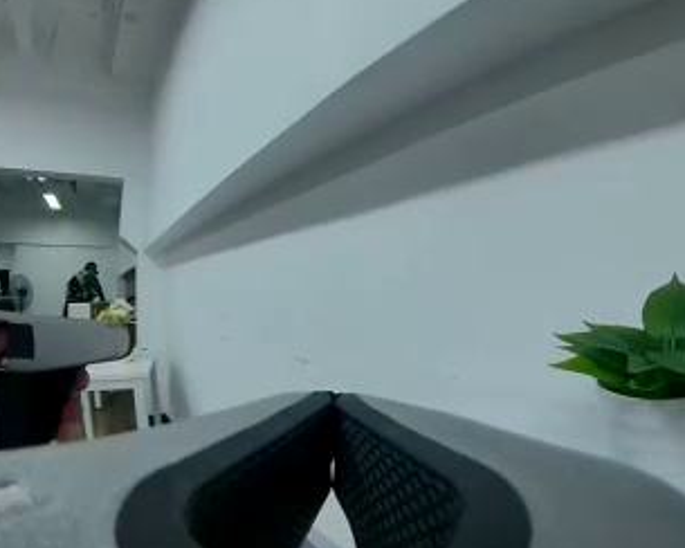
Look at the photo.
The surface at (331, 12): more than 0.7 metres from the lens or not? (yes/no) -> No
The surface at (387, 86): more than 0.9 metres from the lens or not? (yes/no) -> No
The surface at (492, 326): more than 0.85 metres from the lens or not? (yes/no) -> No
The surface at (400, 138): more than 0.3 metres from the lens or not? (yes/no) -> Yes
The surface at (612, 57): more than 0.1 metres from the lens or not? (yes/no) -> Yes
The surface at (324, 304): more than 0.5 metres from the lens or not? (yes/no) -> Yes
